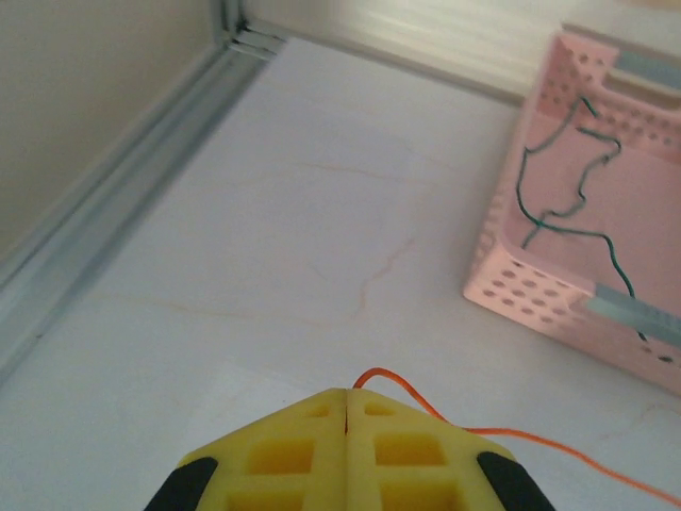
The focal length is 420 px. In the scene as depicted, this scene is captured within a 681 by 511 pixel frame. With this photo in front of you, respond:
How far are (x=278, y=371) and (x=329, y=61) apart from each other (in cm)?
35.0

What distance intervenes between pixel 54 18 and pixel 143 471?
1.065ft

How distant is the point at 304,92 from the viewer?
0.431 metres

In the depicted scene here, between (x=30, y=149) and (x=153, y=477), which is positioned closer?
(x=153, y=477)

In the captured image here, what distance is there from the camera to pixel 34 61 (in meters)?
0.306

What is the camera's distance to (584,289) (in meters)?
0.240

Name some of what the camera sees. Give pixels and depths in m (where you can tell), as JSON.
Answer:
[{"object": "cable", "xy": [428, 407]}, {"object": "aluminium frame rail", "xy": [97, 213], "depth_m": 0.336}]

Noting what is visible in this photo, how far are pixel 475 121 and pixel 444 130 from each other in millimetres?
41

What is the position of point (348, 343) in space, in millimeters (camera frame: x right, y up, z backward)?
(5, -62, -293)

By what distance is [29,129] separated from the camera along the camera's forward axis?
32.0 centimetres

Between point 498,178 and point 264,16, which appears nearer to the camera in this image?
point 498,178

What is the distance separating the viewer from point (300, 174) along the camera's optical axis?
0.371 meters

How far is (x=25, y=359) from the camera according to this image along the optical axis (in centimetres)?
26.5

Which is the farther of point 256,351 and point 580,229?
point 580,229

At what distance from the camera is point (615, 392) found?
11.71 inches

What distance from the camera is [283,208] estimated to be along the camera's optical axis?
0.348 m

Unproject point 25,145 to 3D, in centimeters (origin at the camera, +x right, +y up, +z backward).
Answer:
(-24.6, 8.5, -32.2)

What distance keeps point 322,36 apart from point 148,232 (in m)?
0.340
